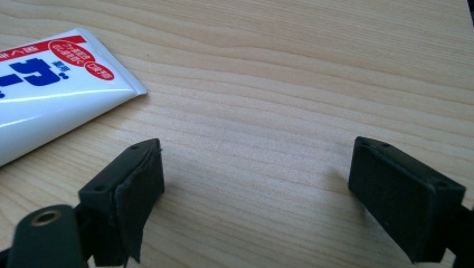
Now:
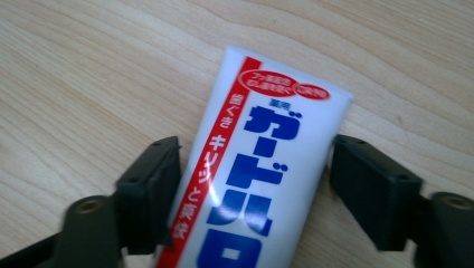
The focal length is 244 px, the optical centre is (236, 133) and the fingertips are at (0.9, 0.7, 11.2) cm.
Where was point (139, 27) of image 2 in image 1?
out of view
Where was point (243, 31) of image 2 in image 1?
[29, 22]
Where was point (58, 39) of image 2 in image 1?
out of view
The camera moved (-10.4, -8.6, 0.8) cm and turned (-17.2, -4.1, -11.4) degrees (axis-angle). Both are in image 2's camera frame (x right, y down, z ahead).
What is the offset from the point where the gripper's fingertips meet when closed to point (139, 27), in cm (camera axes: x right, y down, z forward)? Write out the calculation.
Match in image 1: out of view, so can't triangulate
Estimated depth: about 12.3 cm
Right of the camera = (x - centre x) * depth / focal length = (139 - 236) * 12.3 / 244 = -4.9 cm
Down from the camera = (y - centre y) * depth / focal length = (27 - 133) * 12.3 / 244 = -5.3 cm
From the fingertips = (right, down, depth) - fingertips = (-4.9, -5.3, 12.3) - (0.9, 0.7, 11.2) = (-5.8, -6.0, 1.1) cm
Between the fingers? no
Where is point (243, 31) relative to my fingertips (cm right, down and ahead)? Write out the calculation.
Match in image 1: (29, 22)
Lens distortion: small
Without the rotation = (29, 22) rotated by (17.2, 4.1, 11.4) degrees = (51, -121)
Shift in x = 51 - 243 = -192 px
Pixels from centre = 51 - 236 = -185 px
Depth = (focal length * move right - pixels from centre * move ahead) / shift = (244 * (-10.4) - (-185) * 0.8) / (-192) = (-2537.6 - (-148)) / (-192) = -2389.6 / (-192) = 12.4 cm
Right of the camera = (x - centre x) * depth / focal length = (243 - 236) * 12.4 / 244 = 0.4 cm
Down from the camera = (y - centre y) * depth / focal length = (31 - 133) * 12.4 / 244 = -5.2 cm
From the fingertips = (right, down, depth) - fingertips = (0.4, -5.2, 12.4) - (0.9, 0.7, 11.2) = (-0.5, -5.9, 1.2) cm
Between the fingers? no
